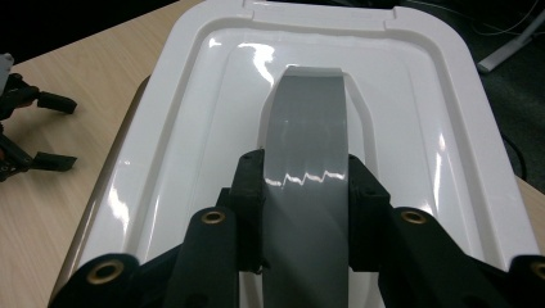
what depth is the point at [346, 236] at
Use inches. Looks like 3.0 in.
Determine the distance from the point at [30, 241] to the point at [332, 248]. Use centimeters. roughly 36.7 cm
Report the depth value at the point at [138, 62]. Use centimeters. Its depth is about 45.4 cm.
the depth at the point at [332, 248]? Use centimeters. 7.8 cm from the camera.
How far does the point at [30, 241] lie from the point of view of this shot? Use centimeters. The camera is 30.3 cm from the point at [30, 241].
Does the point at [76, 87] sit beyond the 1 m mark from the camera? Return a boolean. False
